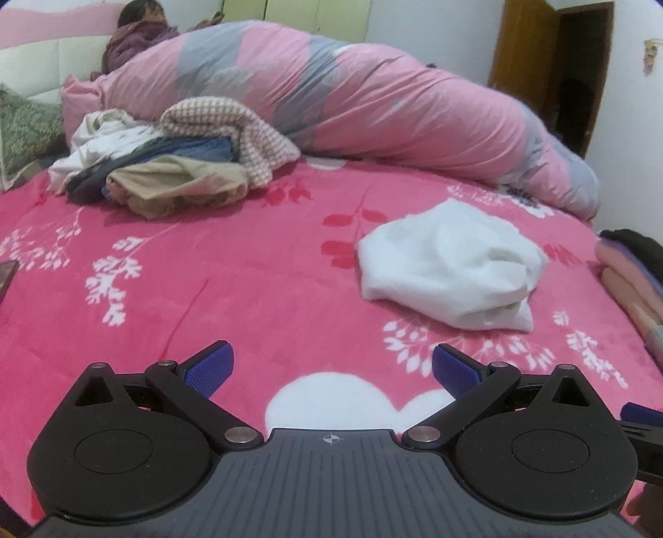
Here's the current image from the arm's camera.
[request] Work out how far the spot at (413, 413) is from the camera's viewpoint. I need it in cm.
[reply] 22
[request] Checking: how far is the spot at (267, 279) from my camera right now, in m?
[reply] 0.34
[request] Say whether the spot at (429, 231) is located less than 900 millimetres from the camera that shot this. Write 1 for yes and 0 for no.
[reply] 1
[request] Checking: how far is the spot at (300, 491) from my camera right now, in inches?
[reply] 2
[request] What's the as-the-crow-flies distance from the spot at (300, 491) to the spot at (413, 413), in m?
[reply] 0.20
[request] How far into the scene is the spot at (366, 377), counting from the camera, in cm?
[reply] 25
